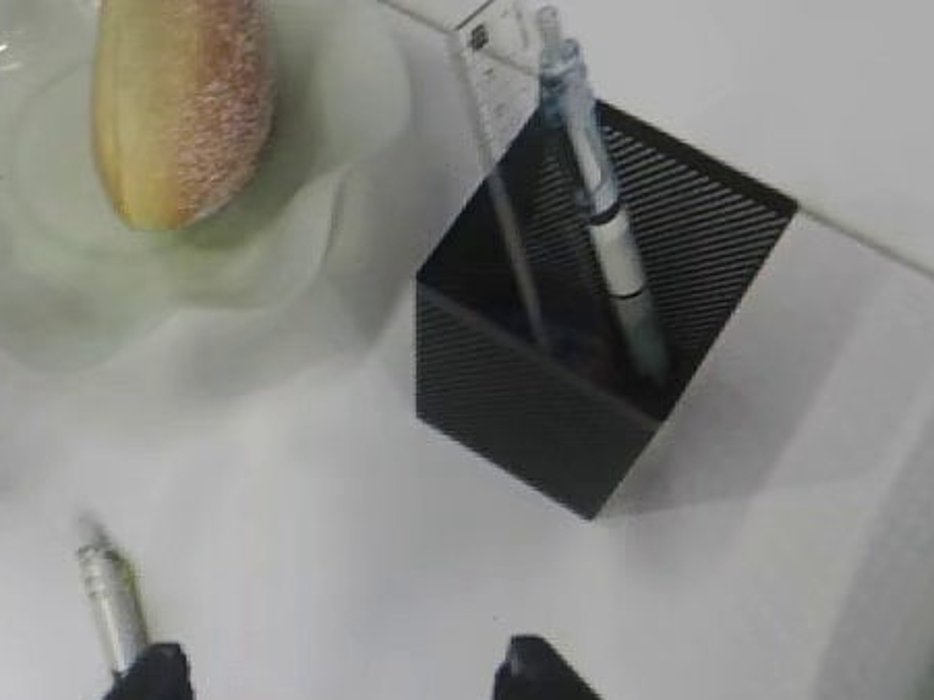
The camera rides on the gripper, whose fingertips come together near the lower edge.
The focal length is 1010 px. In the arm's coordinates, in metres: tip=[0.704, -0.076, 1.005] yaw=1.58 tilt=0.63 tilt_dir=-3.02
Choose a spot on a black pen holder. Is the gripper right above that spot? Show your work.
Black pen holder: at (562, 413)
Where the gripper would land: (381, 663)
Offset right in the image ≈ 0.051 m
Offset up in the image ≈ 0.066 m
Image right, in the arm's axes = (cos(yaw), sin(yaw)) = (cos(1.58), sin(1.58)) = (-0.009, 1.000)
Image up, in the arm's axes = (-sin(yaw), cos(yaw)) = (-1.000, -0.009)
Move = offset right × image right + offset up × image up = 0.051 × (-0.009, 1.000) + 0.066 × (-1.000, -0.009) = (-0.066, 0.050) m
Goal = tip + move = (0.704, -0.076) + (-0.066, 0.050) = (0.638, -0.026) m
Distance to move = √((-0.066)² + 0.050²) = 0.083 m
Lined up (within 0.02 m)? 0.083 ≥ 0.02, so no
